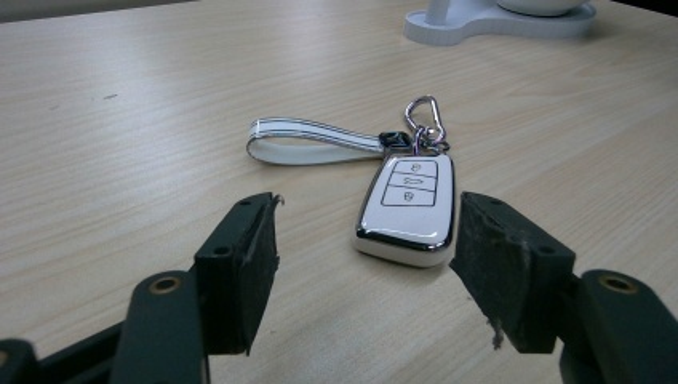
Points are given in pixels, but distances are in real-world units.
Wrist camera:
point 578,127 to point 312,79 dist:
19.1 cm
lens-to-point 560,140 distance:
22.2 cm
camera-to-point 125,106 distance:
22.9 cm
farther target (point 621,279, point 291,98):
point 291,98
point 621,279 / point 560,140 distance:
18.9 cm
